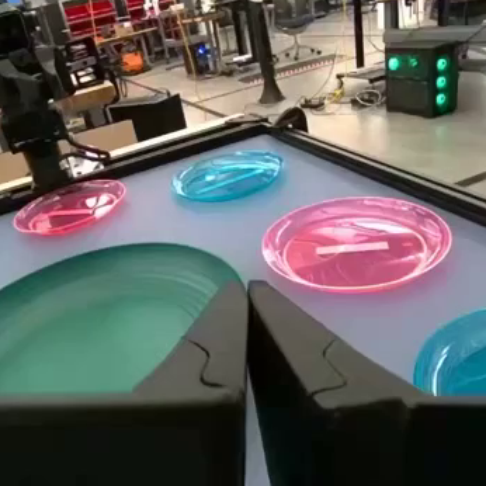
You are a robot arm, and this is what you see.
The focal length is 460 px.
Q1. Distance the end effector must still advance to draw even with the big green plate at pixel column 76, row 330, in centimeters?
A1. 22.3

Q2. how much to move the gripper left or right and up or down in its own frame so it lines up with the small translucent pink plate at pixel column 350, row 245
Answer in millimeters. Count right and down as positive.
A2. [+122, +97]

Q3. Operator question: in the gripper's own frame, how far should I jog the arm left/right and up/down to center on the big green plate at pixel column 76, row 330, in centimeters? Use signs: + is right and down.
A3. [-11.3, +14.7]

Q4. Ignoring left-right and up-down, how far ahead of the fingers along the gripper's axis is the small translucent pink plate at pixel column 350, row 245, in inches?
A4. 11.3

